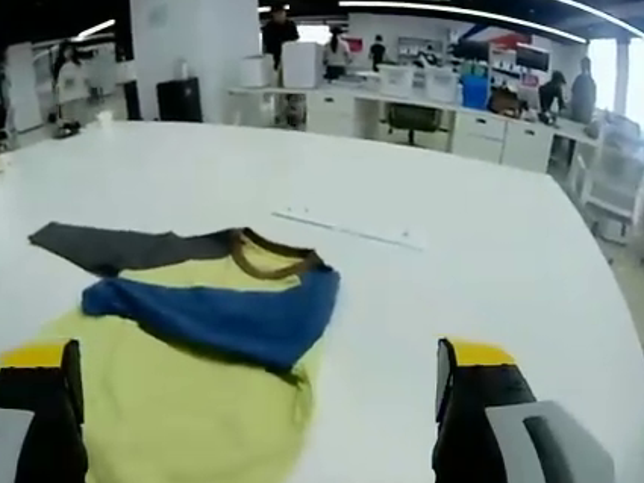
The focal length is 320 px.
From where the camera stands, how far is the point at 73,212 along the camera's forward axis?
572mm

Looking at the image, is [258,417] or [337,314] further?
[337,314]

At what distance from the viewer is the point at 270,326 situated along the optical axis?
36.3 cm

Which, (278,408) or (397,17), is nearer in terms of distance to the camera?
(278,408)

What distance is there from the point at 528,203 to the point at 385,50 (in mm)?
6704

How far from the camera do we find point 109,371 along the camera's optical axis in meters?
0.28

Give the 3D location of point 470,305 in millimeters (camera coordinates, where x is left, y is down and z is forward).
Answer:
(-212, 93, 415)

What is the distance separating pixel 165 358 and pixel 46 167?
106.2 centimetres

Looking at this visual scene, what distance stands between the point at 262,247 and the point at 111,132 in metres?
1.30

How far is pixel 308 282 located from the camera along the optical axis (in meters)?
0.43

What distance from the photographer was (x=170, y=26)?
7.712 feet

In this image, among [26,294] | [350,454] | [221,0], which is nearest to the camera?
[350,454]

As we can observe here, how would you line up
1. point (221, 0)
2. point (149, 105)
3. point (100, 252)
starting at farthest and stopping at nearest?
point (149, 105) → point (221, 0) → point (100, 252)

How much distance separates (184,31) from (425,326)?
10.459 feet

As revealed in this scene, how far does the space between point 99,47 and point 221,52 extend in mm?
4301

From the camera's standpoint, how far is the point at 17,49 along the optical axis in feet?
10.57

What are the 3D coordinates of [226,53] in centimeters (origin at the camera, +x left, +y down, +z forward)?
(89.3, -187.0, 269.9)

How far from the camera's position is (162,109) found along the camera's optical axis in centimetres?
253.7

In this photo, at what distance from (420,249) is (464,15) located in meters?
7.13

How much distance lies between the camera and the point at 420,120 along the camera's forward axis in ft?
9.87

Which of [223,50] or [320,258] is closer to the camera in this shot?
[320,258]

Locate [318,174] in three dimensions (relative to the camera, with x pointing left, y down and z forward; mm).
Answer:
(6, -166, 796)

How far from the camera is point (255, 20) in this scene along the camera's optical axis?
2927 mm
